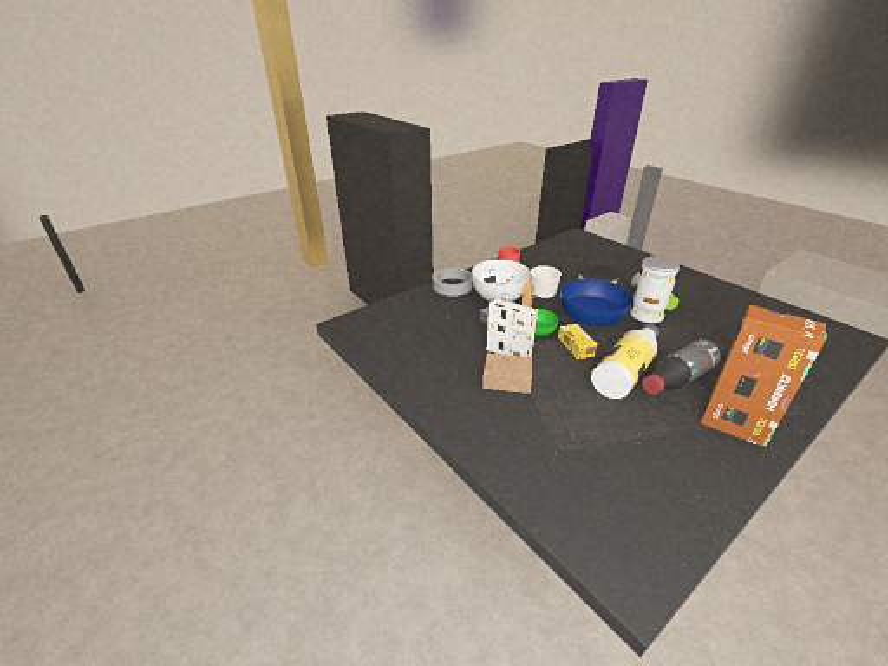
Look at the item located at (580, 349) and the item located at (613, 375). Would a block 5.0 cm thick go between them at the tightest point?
nope

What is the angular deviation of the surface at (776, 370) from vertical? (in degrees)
0 degrees

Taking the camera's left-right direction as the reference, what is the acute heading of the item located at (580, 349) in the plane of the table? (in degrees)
73 degrees

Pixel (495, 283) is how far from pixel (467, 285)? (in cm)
6.6 cm

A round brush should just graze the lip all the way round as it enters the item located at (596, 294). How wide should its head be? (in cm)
13.9 cm

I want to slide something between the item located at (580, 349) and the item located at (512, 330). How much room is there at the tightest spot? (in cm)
7.5 cm

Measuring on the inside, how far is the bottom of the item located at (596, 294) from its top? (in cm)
3.6 cm

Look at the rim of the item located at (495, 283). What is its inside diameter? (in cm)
11.9 cm

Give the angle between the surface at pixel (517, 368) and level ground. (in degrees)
2 degrees

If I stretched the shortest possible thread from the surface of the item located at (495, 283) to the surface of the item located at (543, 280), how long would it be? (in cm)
1.4 cm

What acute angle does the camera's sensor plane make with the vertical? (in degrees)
34 degrees

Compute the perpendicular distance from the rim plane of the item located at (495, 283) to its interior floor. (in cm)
5.7 cm

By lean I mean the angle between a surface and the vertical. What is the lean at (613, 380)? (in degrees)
0 degrees

